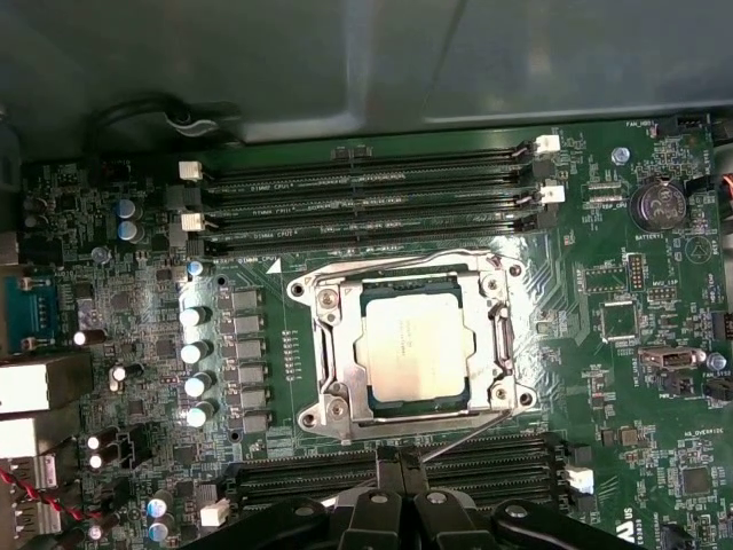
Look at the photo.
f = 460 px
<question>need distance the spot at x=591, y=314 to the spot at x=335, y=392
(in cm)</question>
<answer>11.7 centimetres.</answer>
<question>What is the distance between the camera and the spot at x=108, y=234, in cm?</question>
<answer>19.2 centimetres.</answer>
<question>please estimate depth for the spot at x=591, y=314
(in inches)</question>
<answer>7.8 inches.</answer>
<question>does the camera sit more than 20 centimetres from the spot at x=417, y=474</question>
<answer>No.</answer>
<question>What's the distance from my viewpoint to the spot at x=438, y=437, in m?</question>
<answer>0.194 metres.</answer>
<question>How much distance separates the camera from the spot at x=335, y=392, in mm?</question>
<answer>191 millimetres.</answer>
